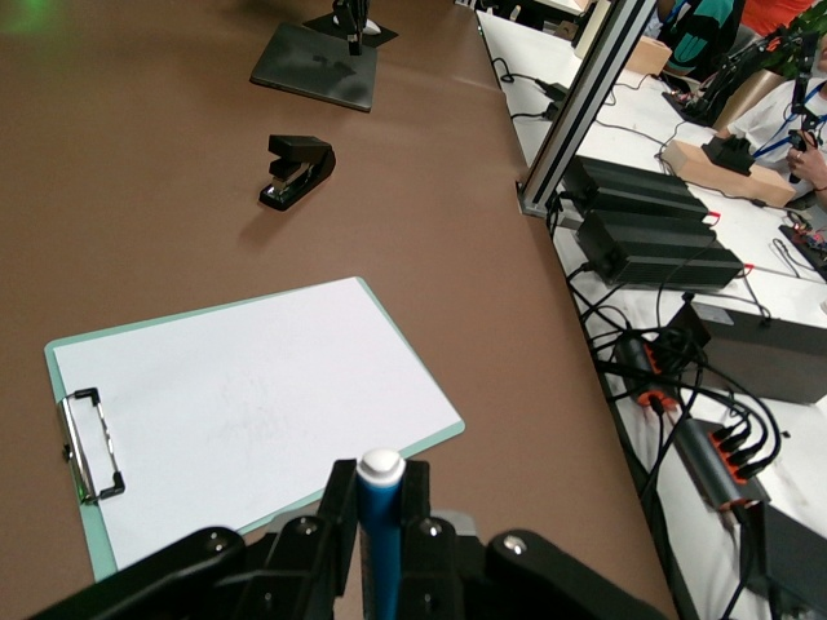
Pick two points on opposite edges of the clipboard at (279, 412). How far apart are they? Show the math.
Real size ≈ 30.2 cm
Endpoints: (85, 457), (433, 378)
Apparent size = √((433 - 85)² + (457 - 378)²) = 357 px
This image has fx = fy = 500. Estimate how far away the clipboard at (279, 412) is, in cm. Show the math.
Distance from the camera = focal length · real size / apparent size = 500 · 30.2 / 357 = 42.3 cm
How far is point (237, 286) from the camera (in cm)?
52.7
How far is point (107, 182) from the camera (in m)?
0.580
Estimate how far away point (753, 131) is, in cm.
172.3
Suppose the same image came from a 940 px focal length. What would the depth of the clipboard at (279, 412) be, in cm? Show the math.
Distance from the camera = focal length · real size / apparent size = 940 · 30.2 / 357 = 79.5 cm
